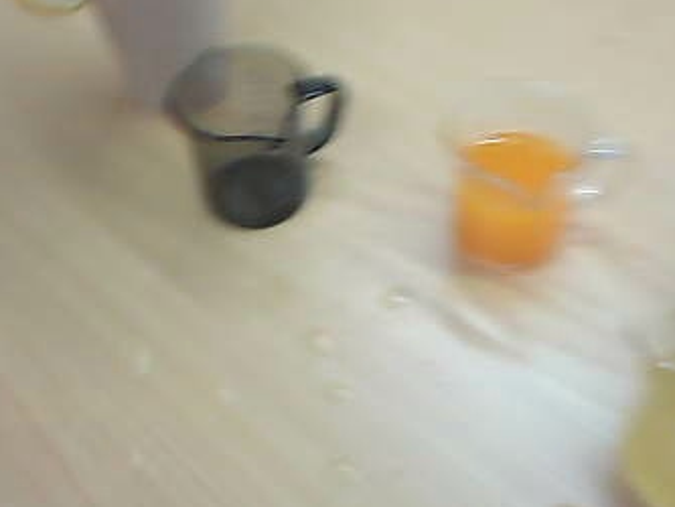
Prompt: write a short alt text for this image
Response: A blurry view of a dark tinted cup and a clear cup of orange liquid on a pale tabletop.

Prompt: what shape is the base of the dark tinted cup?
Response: round

Prompt: Let me know the depth of the spot at pixel (343, 165). Answer in centimetres. Answer in a sentence.
Response: I'd say 43.4 cm.

Prompt: In this photo, does the spot at pixel (219, 357) lie less than 80 cm from the point the shot was taken from?
Response: yes

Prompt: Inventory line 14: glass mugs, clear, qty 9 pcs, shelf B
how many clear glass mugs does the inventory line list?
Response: It lists 9 pcs.

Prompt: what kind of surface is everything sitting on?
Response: A pale, light wood-toned flat surface with a few small droplets or spots on it.

Prompt: I need the depth offset of the spot at pixel (51, 47) relative to the smoky dark-grey measuring cup @ (256, 138), please. Answer in centimetres. Tell me briefly.
Response: Roughly 12.8 cm.

Prompt: Which is farther from the spot the photo was taken from, the spot at pixel (550, 384) or the spot at pixel (574, 31)? Answer in a sentence.
Response: I think the spot at pixel (574, 31).

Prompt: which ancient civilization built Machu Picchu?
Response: the Inca

